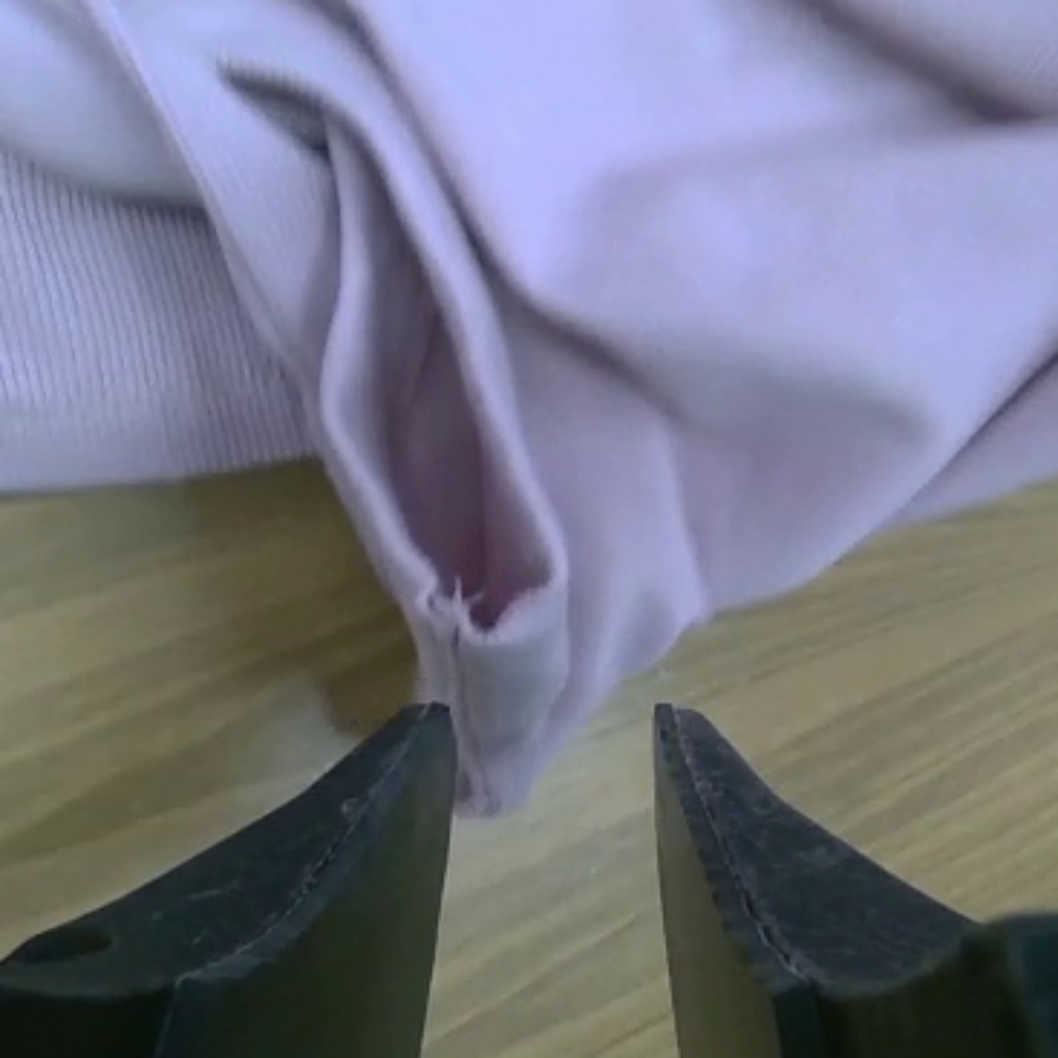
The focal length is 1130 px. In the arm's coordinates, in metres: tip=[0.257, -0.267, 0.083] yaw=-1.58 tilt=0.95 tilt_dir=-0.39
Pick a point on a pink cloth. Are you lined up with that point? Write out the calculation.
Pink cloth: at (661, 243)
Spot straight below the gripper: (492, 709)
Gap right in the image ≈ 0.021 m
Gap up in the image ≈ 0.067 m
Image right, in the arm's axes = (cos(yaw), sin(yaw)) = (cos(-1.58), sin(-1.58)) = (-0.009, -1.000)
Image up, in the arm's axes = (-sin(yaw), cos(yaw)) = (1.000, -0.009)
Move = gap right · image right + gap up · image up = 0.021 · (-0.009, -1.000) + 0.067 · (1.000, -0.009) = (0.067, -0.022) m
Target = tip + move = (0.257, -0.267) + (0.067, -0.022) = (0.324, -0.289) m
Length of the move = √(0.067² + (-0.022)²) = 0.071 m
Lined up (within 0.02 m)? 0.071 ≥ 0.02, so no
